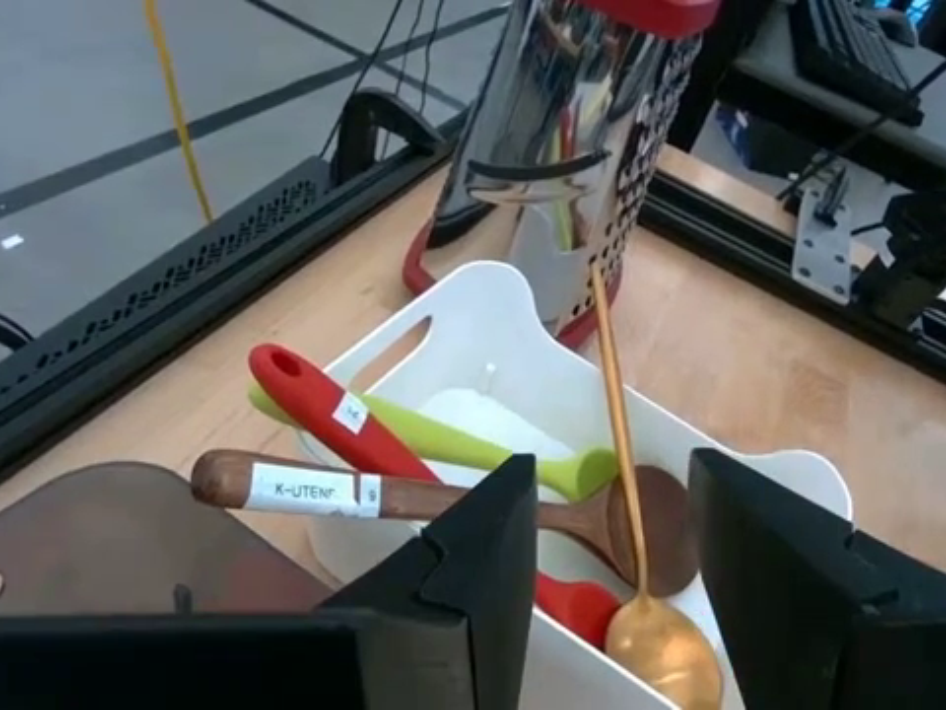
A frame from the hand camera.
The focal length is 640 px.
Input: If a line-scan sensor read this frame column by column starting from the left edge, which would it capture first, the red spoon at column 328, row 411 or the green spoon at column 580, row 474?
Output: the red spoon
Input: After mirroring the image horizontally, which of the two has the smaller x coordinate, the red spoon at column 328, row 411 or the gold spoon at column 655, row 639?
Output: the gold spoon
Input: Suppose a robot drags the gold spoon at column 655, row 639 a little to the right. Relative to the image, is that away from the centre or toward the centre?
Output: away from the centre
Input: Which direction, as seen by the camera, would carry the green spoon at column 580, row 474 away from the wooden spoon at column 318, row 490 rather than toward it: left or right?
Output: right
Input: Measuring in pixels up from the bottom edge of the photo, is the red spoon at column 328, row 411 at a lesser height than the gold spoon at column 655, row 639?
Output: no
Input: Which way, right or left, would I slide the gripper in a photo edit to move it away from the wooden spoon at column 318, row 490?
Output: right
